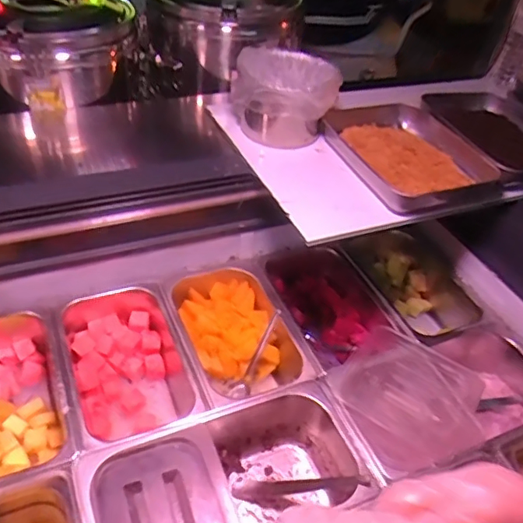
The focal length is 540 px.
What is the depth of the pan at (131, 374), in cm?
79.5
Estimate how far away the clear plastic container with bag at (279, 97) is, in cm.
90.1
